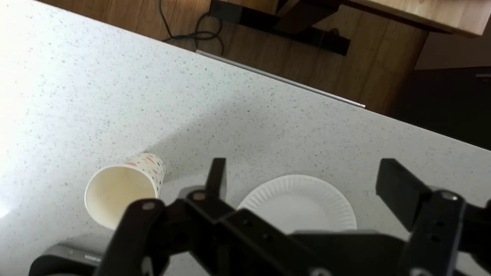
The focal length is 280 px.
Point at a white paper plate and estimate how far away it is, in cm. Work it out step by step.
Pixel: (295, 201)
Opposite edges: (238, 207), (347, 201)
Span in the image = sqrt((347 - 238)^2 + (207 - 201)^2) = 109 px
Physical span: about 18.4 cm
Distance from the camera = focal length * physical span / span in the image = 280 * 18.4 / 109 = 47.3 cm
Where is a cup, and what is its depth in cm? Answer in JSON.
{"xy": [125, 182], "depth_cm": 41.2}
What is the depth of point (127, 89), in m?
0.42
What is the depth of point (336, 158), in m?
0.47
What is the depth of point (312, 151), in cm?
46.3
